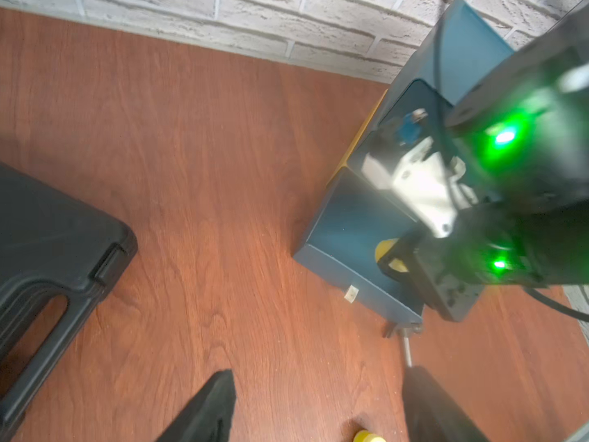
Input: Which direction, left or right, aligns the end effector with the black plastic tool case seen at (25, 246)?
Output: In this image, the black plastic tool case seen at (25, 246) sits on the gripper's left.
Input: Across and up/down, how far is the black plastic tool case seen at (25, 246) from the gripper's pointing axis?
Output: Aligning the claw with the black plastic tool case seen at (25, 246) in the tool frame takes 0.250 m to the left and 0.035 m down.
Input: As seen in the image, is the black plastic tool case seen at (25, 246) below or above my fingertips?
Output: The black plastic tool case seen at (25, 246) appears above the fingertips in the image.
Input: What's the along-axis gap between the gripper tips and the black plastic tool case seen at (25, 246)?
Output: The forward distance from the fingertips along the gripper's axis to the black plastic tool case seen at (25, 246) is 0.136 m.
